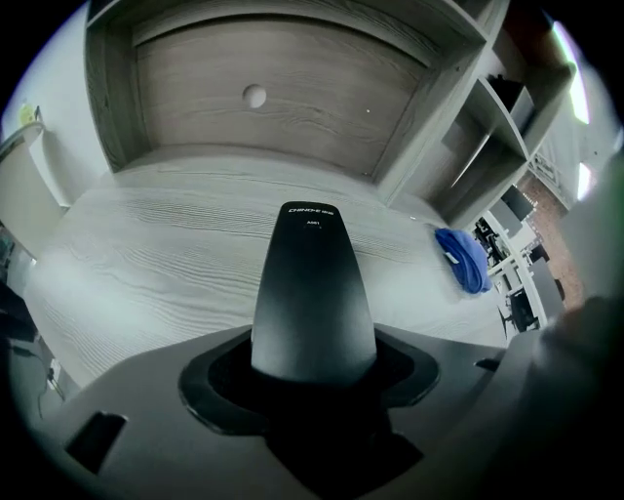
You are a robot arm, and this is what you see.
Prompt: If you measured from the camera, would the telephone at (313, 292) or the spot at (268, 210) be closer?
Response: The telephone at (313, 292)

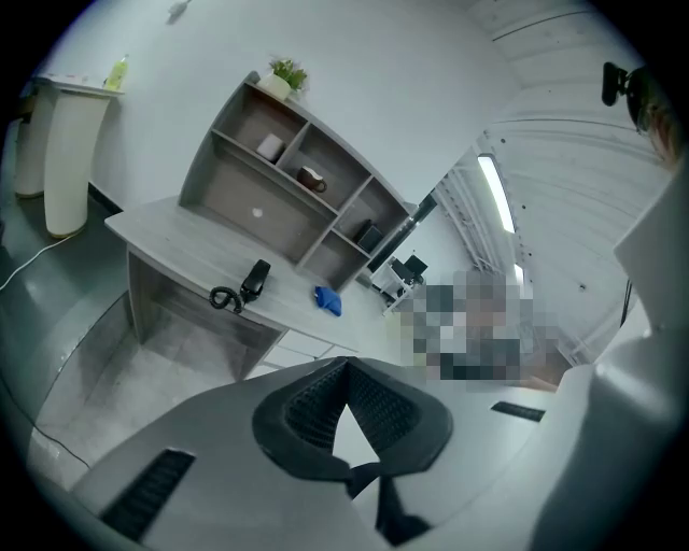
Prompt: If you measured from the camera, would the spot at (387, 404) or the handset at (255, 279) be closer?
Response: The spot at (387, 404)

